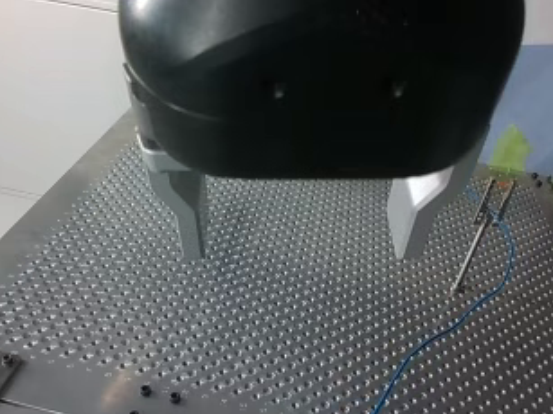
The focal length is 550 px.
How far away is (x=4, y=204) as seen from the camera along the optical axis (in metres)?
1.89

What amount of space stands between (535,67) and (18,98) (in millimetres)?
1456

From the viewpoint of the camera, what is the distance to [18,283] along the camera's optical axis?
0.64m

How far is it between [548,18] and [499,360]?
1171mm

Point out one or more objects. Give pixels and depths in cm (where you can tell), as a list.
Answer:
- cable [456,324]
- table [294,337]: 62.7 cm
- clip [476,233]

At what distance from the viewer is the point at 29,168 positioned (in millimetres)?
1839

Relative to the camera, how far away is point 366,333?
25.56 inches

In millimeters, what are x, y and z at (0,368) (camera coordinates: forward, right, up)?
(532, -274, -160)

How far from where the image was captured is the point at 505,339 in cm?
67.4

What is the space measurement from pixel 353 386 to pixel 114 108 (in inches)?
51.59

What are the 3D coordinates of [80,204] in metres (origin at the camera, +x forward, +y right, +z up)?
(0.783, -0.284, 0.004)

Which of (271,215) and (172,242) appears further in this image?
(271,215)

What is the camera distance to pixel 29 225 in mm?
730

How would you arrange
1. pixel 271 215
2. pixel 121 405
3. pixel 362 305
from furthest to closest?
pixel 271 215 > pixel 362 305 > pixel 121 405

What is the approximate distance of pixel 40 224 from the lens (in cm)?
73.6

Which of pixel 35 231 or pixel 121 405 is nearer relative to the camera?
pixel 121 405

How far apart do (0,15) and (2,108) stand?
0.30 m

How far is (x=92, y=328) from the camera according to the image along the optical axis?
596 mm
